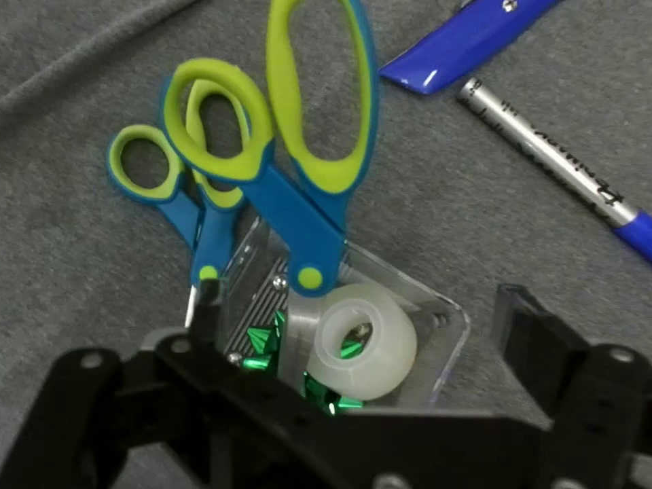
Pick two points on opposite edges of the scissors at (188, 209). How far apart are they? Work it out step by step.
Physical size ≈ 9.2 cm
Edges: (146, 125), (221, 273)
Size in the image = √((221 - 146)² + (273 - 125)²) = 166 px
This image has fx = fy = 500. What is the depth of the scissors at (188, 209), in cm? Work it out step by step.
Depth = focal length × physical size / size in the image = 500 × 9.2 / 166 = 27.7 cm
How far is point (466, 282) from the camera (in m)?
0.286
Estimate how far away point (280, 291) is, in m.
0.280
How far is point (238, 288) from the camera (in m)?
0.280
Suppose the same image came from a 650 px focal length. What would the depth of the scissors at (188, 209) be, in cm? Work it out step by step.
Depth = focal length × physical size / size in the image = 650 × 9.2 / 166 = 36.0 cm
